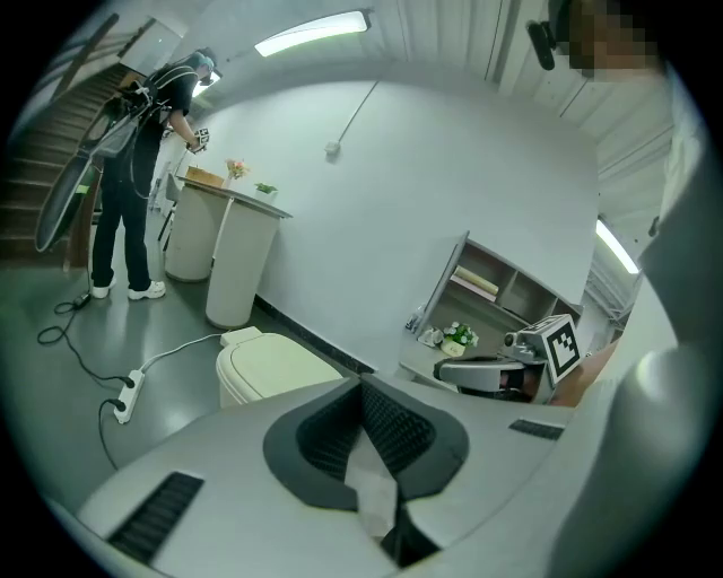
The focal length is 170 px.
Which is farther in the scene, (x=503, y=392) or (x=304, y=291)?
(x=304, y=291)

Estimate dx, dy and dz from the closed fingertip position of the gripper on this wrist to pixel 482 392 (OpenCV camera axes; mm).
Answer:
(149, 82, 65)

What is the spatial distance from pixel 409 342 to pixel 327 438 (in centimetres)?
76.8

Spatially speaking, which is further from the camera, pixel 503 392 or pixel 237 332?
pixel 237 332

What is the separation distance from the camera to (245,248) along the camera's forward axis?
815 mm

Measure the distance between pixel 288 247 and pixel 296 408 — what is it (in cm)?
129.0

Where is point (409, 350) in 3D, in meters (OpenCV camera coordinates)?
(0.194, 0.258, 0.673)

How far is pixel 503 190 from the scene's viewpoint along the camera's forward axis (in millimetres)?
785

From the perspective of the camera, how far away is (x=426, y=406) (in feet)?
0.202

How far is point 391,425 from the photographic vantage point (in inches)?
2.65

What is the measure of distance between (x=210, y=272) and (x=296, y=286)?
980 millimetres

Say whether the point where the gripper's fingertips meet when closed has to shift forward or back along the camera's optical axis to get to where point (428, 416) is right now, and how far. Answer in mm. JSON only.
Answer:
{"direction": "back", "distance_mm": 56}

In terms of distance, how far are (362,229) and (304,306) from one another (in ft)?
2.180

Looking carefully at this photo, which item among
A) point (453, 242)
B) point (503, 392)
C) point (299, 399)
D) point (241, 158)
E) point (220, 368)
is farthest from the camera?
point (241, 158)

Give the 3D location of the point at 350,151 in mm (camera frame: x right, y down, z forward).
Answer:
(-86, -977, 1018)

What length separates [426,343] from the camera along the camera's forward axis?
0.842 meters

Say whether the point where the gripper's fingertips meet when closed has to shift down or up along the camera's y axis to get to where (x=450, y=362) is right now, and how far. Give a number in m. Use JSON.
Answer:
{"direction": "down", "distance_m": 0.046}

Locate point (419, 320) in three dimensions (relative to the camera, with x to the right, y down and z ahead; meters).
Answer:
(0.315, 0.174, 0.908)

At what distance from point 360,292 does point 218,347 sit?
885 millimetres

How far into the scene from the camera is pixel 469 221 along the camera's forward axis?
2.830 ft

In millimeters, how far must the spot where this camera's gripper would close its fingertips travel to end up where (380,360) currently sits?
1038

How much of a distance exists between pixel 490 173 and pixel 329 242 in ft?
3.761

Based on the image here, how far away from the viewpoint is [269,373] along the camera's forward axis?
30.9 cm

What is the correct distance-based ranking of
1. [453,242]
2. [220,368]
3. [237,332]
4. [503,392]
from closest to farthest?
1. [503,392]
2. [220,368]
3. [237,332]
4. [453,242]

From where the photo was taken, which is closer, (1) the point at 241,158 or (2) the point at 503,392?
(2) the point at 503,392

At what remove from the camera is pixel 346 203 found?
41.33 inches

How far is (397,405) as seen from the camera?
0.068 m
